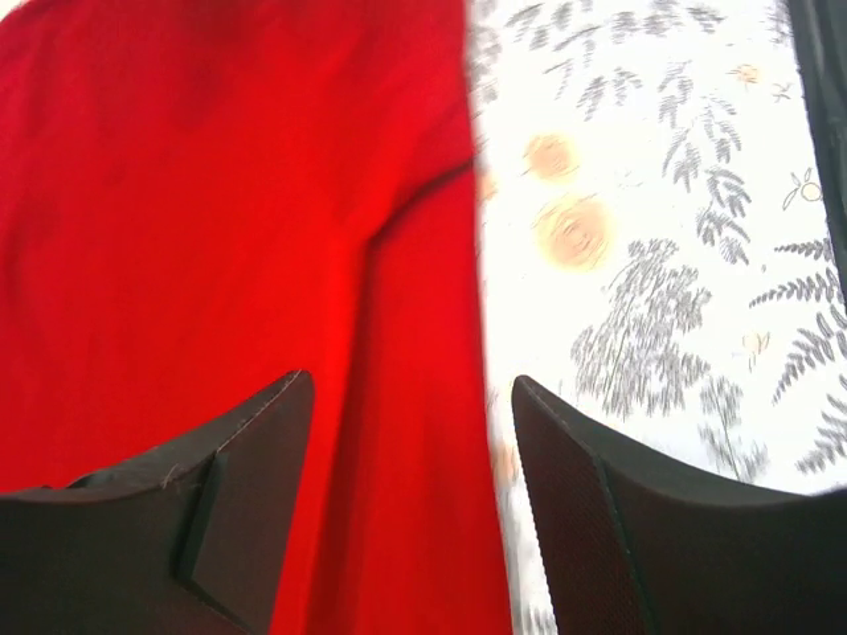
> the red cloth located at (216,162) less than 10cm from the end effector fingertips
Yes or no?
no
